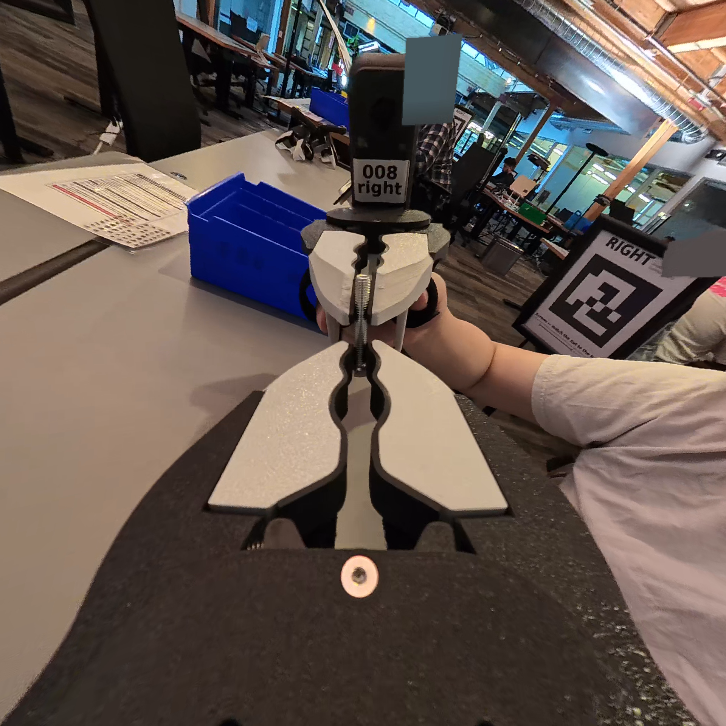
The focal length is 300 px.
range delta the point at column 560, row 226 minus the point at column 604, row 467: 3.966 m
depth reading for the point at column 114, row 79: 0.785 m
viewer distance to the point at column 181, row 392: 0.304 m
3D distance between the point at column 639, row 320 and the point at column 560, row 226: 4.679 m
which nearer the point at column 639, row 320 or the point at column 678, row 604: the point at column 678, row 604
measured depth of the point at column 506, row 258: 4.128 m
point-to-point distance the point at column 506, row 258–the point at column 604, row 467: 4.410 m
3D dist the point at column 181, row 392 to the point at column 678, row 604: 0.476 m
